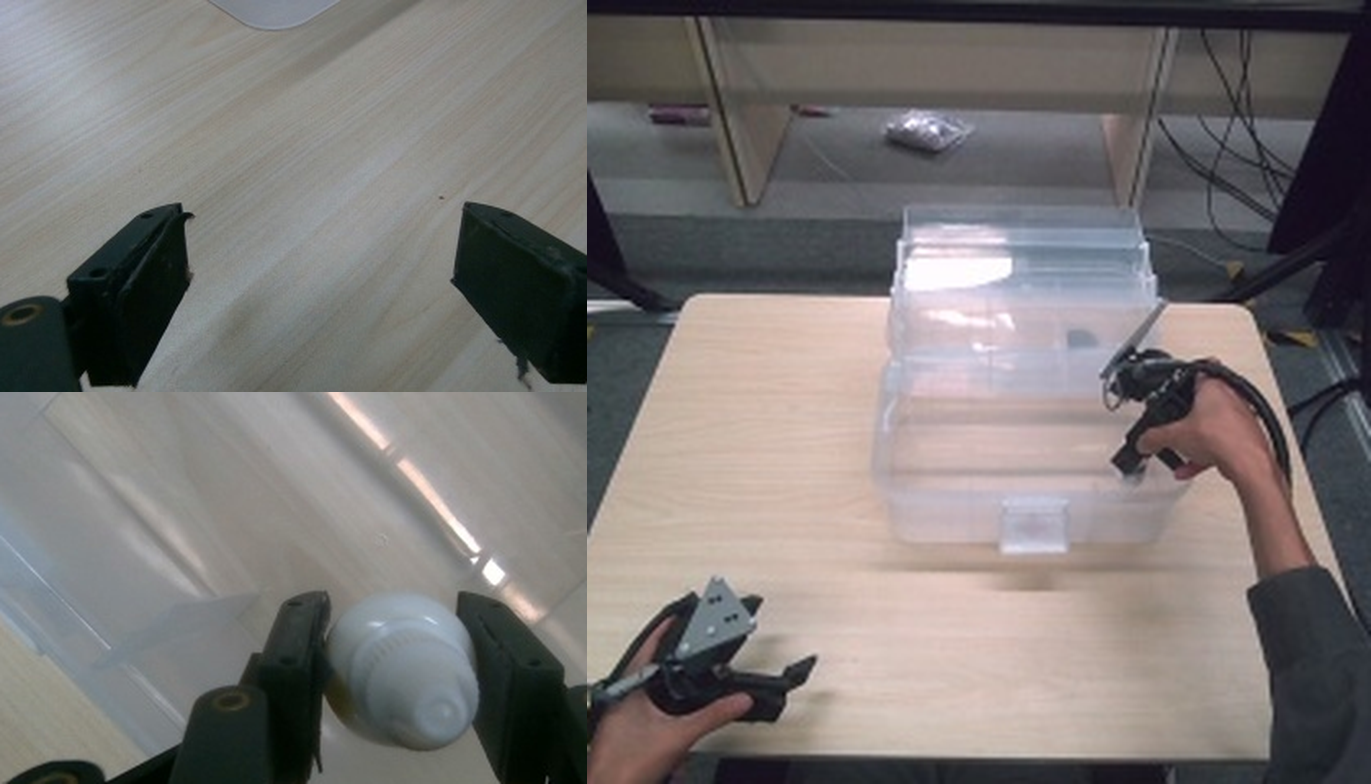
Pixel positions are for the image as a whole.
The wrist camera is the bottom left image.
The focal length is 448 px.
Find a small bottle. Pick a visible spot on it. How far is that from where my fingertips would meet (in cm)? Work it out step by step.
Where the fingertips would meet: pixel (383, 622), depth ≈ 11.2 cm
Small bottle: pixel (403, 668), depth ≈ 7.5 cm
Forward = object depth - fingertip depth = 7.5 - 11.2 = -3.7 cm
Right of the fingertips ≈ 0.0 cm
Down from the fingertips ≈ 0.5 cm
Total distance = sqrt(forward^2 + right^2 + down^2) = sqrt((-3.7)^2 + 0.0^2 + 0.5^2) = 3.7 cm
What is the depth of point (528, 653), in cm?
7.8
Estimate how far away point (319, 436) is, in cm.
18.9
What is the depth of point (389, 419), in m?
0.188
